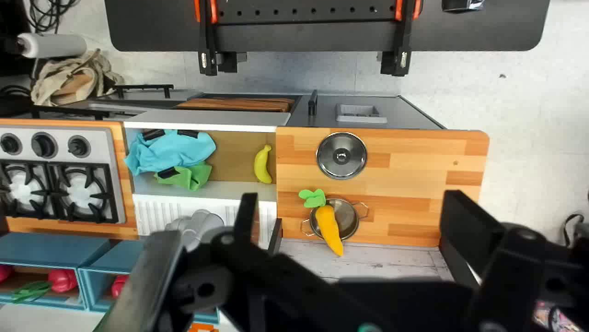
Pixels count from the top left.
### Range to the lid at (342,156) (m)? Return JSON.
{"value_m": 0.646}

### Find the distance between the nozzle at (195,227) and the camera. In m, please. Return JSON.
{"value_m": 0.691}

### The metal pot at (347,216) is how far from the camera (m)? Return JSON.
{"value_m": 0.679}

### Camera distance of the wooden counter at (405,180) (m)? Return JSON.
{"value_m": 0.650}

